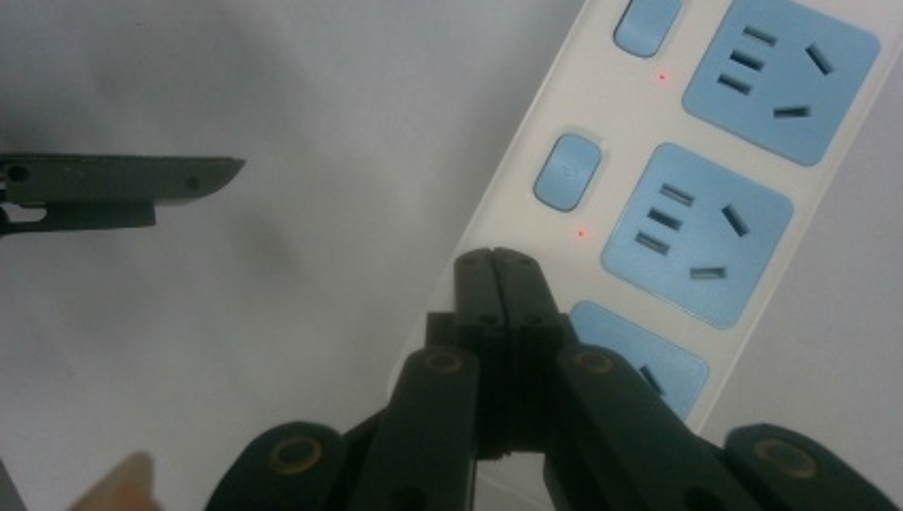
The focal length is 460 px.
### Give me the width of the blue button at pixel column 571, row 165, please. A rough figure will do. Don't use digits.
One centimetre

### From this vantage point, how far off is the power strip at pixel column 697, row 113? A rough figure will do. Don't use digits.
Eleven centimetres

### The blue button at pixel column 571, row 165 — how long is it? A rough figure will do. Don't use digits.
Two centimetres

